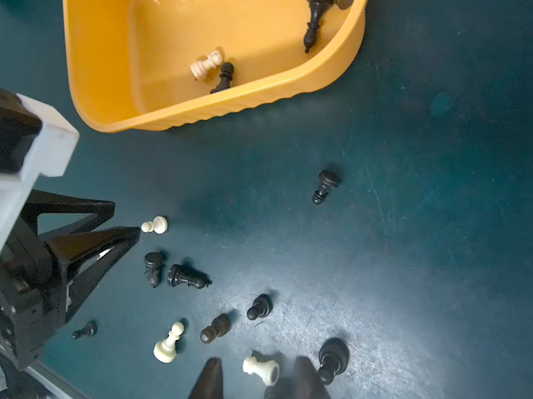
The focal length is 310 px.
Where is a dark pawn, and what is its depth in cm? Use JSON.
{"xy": [335, 352], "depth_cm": 22.8}
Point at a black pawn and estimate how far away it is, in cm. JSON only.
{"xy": [219, 327], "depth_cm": 27.0}
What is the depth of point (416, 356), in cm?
21.0
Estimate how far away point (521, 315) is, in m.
0.185
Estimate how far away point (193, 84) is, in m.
0.286
